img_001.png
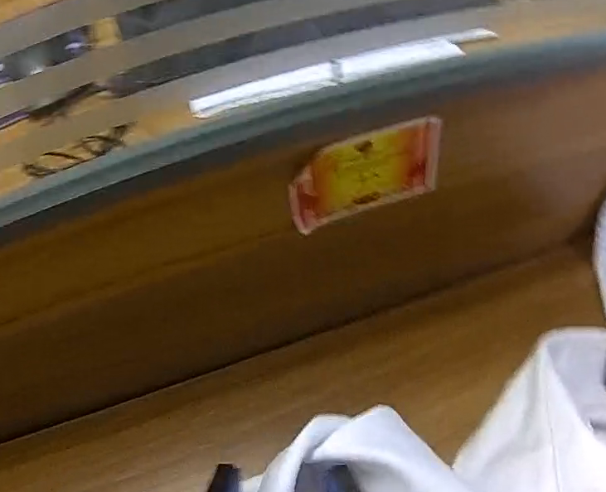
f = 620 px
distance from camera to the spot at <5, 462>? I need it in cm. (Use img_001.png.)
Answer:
30.6cm
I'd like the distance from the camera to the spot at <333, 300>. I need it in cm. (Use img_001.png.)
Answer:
34.1cm
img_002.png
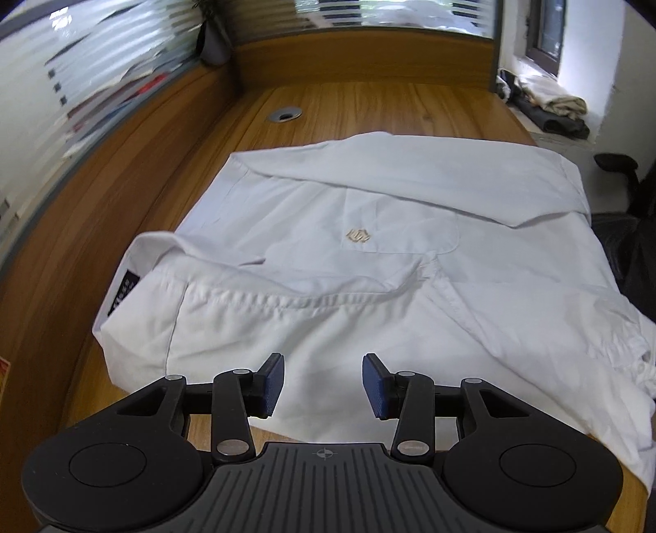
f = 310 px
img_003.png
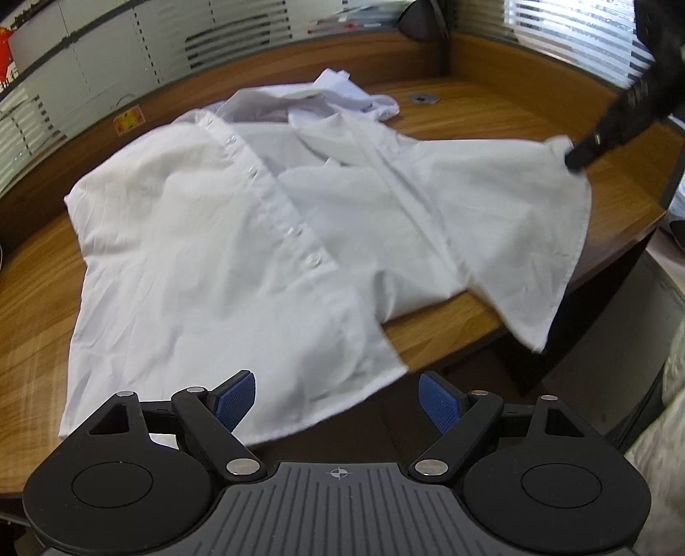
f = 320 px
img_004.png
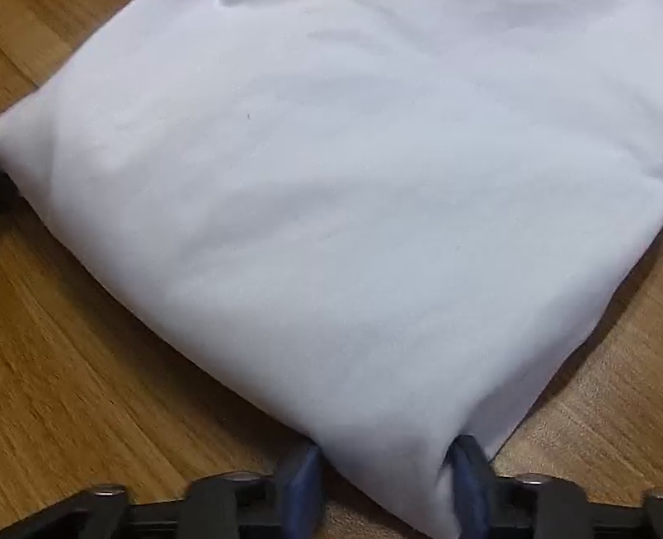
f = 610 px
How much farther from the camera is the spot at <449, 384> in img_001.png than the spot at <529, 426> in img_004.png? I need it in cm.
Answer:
14.9cm
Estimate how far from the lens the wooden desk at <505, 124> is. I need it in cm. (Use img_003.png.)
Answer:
41.7cm
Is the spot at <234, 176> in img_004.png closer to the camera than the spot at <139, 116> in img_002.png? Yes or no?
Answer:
yes
